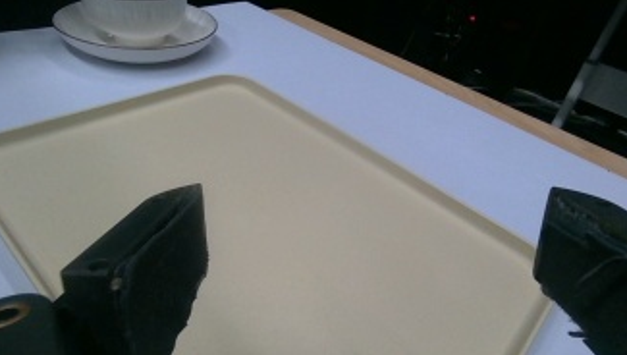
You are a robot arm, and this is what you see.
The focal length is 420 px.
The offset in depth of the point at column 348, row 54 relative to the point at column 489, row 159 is 0.172 m.
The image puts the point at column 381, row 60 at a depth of 0.634 m.
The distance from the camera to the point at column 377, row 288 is 0.268 m.
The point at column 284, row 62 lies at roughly 0.535 m from the camera.
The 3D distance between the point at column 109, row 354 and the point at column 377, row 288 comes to 0.222 m.
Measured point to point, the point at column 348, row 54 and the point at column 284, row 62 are 0.103 m apart.
